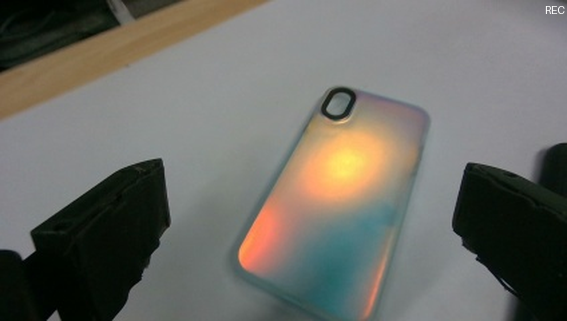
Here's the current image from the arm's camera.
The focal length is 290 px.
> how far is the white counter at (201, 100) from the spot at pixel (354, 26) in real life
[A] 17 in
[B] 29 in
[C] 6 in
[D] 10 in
[C]
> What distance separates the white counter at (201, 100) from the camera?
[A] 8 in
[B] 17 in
[A]
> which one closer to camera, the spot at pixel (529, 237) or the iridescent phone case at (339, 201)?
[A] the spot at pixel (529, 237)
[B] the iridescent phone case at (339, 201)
[A]
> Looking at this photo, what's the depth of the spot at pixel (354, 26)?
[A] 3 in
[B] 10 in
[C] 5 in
[B]
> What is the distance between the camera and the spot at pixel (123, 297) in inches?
3 in.
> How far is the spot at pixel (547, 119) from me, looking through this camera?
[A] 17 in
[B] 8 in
[B]
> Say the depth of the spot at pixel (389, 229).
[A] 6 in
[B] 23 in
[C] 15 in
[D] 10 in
[A]
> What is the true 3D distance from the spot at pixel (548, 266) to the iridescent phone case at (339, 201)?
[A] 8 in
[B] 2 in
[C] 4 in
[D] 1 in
[C]
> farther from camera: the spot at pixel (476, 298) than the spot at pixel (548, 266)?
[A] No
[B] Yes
[B]
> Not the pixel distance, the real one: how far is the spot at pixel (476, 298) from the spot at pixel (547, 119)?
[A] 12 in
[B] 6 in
[B]
